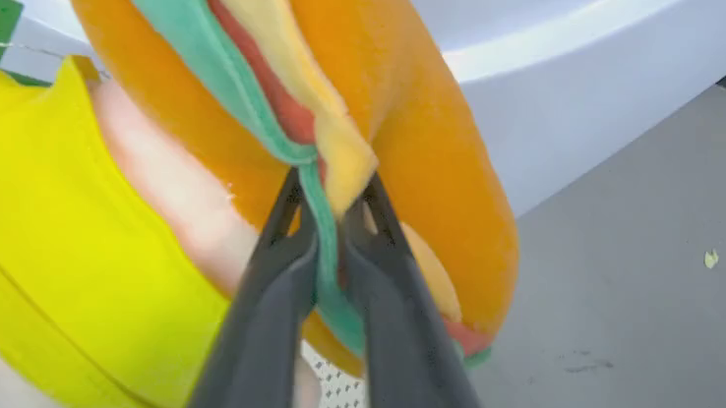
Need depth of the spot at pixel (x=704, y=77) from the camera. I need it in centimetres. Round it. 31 centimetres
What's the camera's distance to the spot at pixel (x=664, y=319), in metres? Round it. 0.70 metres
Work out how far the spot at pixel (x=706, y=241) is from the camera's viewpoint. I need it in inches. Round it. 33 inches
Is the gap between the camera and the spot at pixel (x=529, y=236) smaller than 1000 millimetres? yes
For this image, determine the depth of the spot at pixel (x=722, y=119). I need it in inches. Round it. 43 inches
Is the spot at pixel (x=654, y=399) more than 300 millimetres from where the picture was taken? yes
